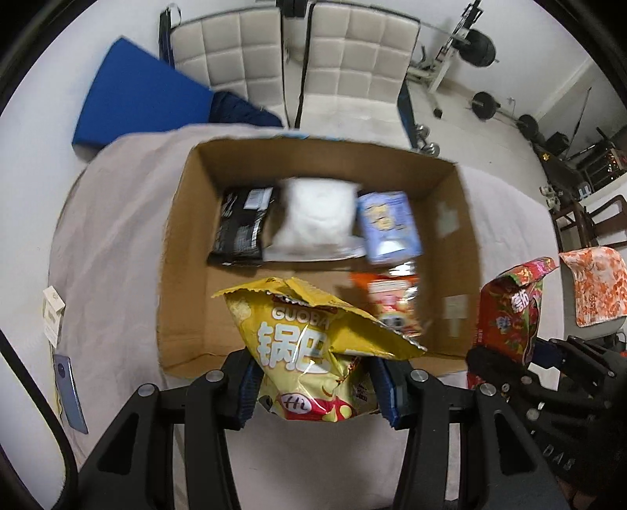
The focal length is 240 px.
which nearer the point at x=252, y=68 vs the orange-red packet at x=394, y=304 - The orange-red packet at x=394, y=304
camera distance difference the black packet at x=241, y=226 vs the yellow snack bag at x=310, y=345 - 200 mm
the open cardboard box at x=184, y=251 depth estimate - 236 mm
